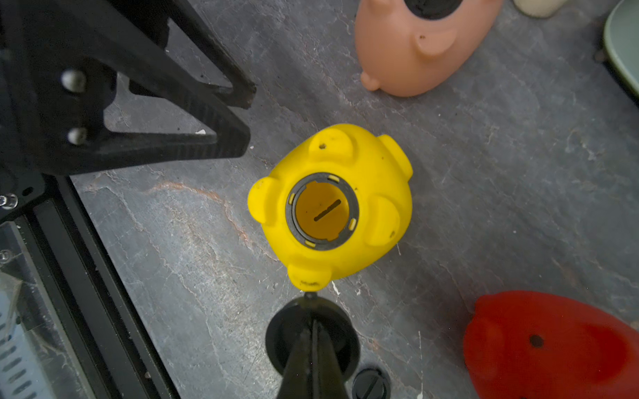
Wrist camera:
(1) How long would a straight line from the loose black plug @ column 371, row 388 to the red piggy bank @ column 555, row 355 be, in centimetres? Leave out the unit.
Solution: 14.1
(2) How long would a straight line from the yellow piggy bank @ column 381, row 218 to the round black plug @ column 283, row 341 be, in centimetres? Leave out the unit.
Solution: 8.1
(3) How long would a straight line from the point at column 318, row 314 to the point at column 126, row 330 be, in centimetres? Leave out the unit.
Solution: 23.5
